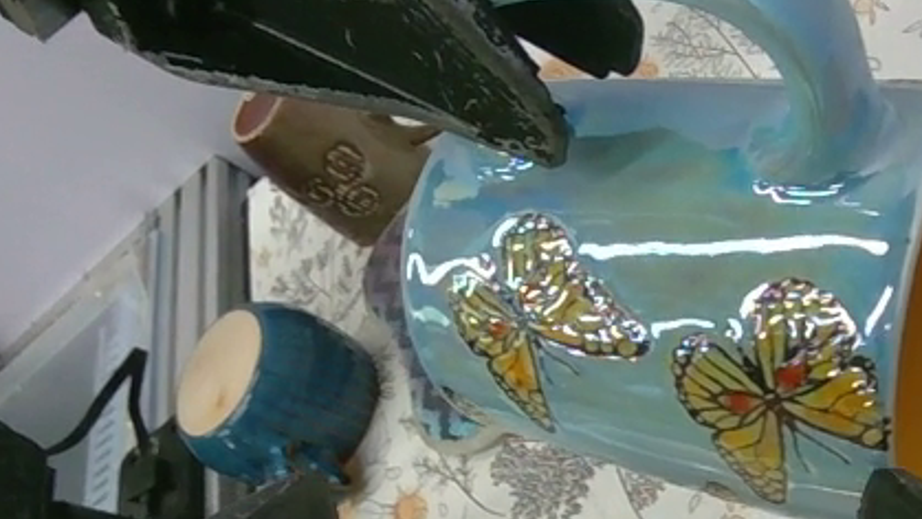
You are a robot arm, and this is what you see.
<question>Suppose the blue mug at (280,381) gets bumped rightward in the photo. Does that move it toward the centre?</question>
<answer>yes</answer>
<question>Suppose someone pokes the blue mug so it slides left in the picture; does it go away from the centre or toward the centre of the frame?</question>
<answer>away from the centre</answer>
